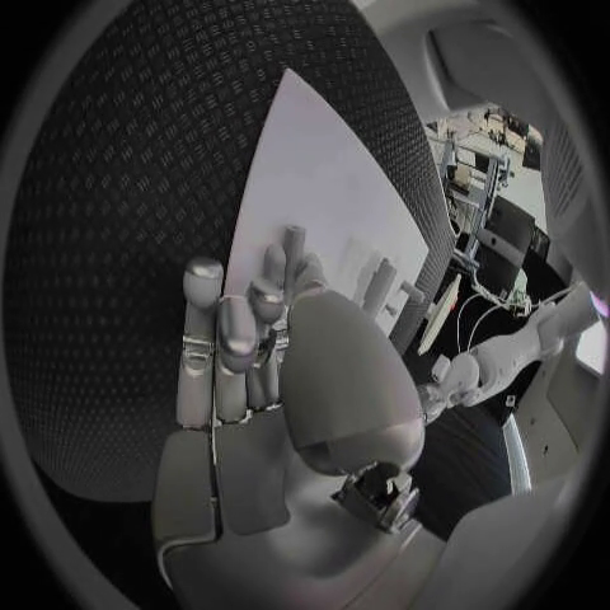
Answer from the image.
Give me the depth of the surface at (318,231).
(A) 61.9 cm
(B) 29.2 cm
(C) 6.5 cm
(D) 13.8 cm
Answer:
D
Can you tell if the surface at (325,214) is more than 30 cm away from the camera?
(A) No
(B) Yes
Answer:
A
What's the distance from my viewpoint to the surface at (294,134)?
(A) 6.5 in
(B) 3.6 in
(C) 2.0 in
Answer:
B
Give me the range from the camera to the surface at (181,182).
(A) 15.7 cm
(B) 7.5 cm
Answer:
B
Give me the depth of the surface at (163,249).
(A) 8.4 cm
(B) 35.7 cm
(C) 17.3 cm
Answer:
A
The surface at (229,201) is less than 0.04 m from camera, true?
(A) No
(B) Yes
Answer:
A
